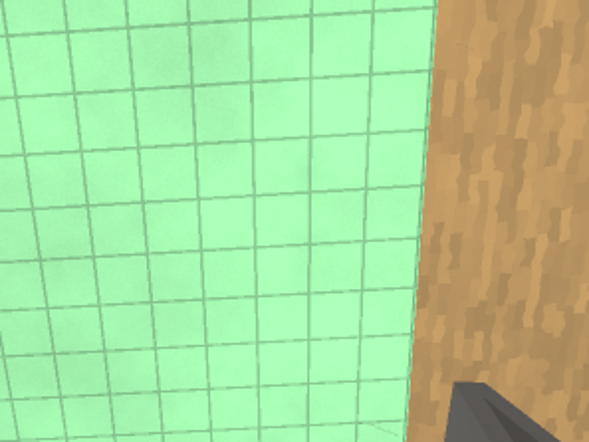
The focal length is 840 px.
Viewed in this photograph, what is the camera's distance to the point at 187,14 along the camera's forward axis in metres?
0.284

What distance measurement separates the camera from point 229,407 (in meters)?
0.338

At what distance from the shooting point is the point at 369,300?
0.329 metres

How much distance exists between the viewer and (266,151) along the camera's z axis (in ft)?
0.995
